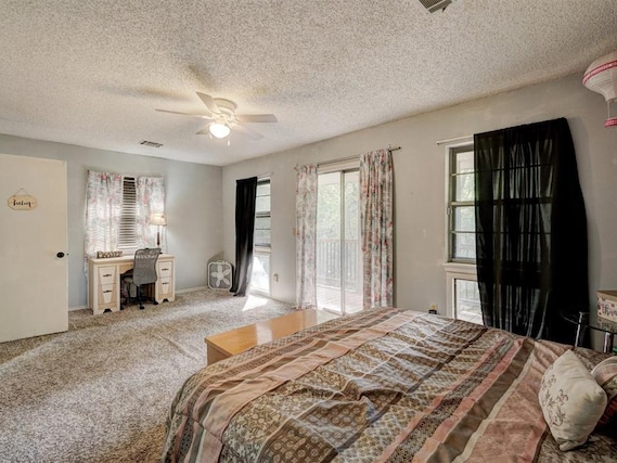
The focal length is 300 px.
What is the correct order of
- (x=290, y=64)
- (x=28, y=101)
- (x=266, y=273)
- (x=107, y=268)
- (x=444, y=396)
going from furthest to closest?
(x=266, y=273), (x=107, y=268), (x=28, y=101), (x=290, y=64), (x=444, y=396)

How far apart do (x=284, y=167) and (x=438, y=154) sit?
8.18 feet

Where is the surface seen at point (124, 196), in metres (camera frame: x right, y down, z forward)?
(-3.10, -0.58, 5.09)

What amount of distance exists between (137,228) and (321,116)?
3.80 meters

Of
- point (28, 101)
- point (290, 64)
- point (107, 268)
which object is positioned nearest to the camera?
point (290, 64)

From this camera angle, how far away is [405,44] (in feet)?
6.69

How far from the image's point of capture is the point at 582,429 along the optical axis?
0.94 m

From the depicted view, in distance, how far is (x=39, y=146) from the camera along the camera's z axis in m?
4.35

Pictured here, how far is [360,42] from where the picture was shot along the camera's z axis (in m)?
2.03

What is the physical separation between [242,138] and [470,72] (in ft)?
9.33

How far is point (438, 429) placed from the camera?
1.03 meters

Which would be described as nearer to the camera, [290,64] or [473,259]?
[290,64]

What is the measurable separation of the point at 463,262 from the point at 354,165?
5.95 feet

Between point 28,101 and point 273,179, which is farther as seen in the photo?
point 273,179

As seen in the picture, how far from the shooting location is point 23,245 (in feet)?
11.3

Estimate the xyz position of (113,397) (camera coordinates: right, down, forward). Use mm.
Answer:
(-1483, 1259, 2299)

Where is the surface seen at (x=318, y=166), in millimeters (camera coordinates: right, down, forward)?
(140, -950, 4430)

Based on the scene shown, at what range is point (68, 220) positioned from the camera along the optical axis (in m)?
4.55

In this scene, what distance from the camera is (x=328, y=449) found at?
3.05 ft

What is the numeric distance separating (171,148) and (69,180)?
1.57 m

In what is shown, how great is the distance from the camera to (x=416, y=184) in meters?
3.38

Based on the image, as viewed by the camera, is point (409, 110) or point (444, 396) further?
point (409, 110)

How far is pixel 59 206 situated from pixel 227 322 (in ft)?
8.11
